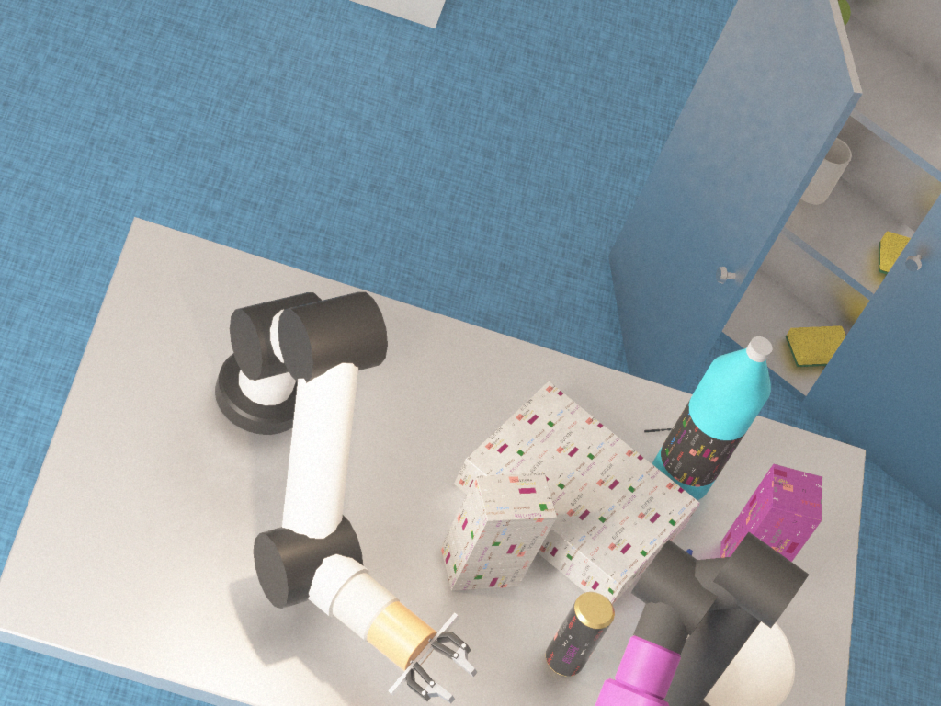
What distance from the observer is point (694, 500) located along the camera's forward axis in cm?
310.2

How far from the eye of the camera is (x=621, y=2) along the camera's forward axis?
4.738 metres

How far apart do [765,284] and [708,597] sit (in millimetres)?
1858

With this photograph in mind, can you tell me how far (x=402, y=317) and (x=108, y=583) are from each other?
62.2 cm

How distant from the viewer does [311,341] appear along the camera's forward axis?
2.777 meters

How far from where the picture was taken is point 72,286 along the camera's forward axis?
3922 millimetres

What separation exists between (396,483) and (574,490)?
24.0cm

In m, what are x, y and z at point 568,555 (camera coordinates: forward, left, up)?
(3.019, -0.130, -0.269)

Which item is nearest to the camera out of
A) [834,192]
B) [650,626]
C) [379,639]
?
[650,626]

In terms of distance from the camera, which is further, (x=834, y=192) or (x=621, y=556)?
(x=834, y=192)

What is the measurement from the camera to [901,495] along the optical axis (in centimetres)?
414.8

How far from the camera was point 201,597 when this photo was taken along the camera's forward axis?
2.878 m

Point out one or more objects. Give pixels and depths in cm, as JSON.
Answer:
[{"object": "box", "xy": [779, 512], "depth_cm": 296.3}, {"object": "can", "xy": [580, 633], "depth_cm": 287.0}]

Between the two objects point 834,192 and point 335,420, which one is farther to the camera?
point 834,192

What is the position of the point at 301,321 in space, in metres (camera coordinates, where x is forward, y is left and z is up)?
(2.784, 0.206, 0.039)

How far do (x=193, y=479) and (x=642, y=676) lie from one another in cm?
72.7

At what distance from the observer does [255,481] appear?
3.004 m

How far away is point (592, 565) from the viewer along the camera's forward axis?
2999 mm
